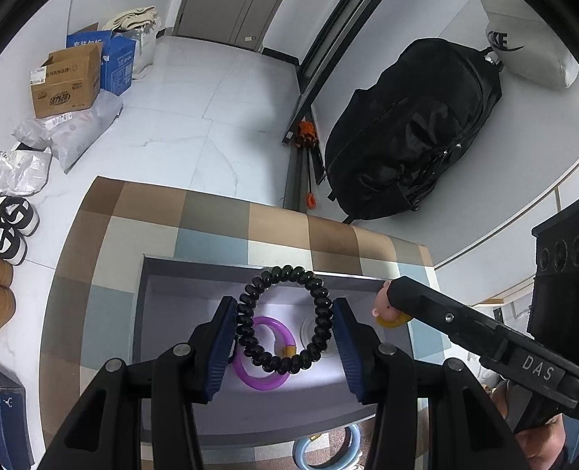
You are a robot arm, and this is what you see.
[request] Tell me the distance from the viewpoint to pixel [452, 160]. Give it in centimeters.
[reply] It's about 34.7 cm away.
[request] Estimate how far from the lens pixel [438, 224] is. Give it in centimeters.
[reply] Roughly 41.9 cm.
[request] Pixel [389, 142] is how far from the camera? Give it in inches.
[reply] I'd say 14.8 in.
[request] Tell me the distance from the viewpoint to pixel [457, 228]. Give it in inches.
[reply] About 14.7 in from the camera.
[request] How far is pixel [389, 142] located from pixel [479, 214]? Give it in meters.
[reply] Looks like 0.211 m.
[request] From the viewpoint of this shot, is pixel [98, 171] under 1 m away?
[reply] Yes
